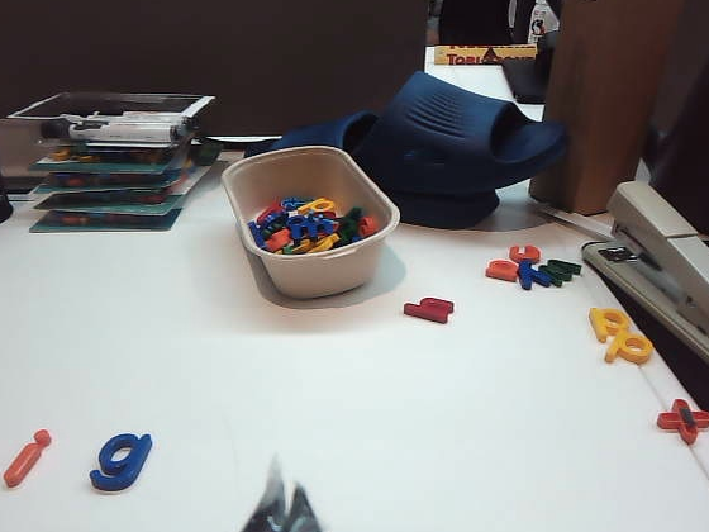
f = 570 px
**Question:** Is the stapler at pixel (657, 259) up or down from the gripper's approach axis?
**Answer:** down

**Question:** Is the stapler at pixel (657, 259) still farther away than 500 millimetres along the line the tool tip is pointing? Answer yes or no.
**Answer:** no

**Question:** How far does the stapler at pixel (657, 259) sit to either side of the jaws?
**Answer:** right 0.218 metres

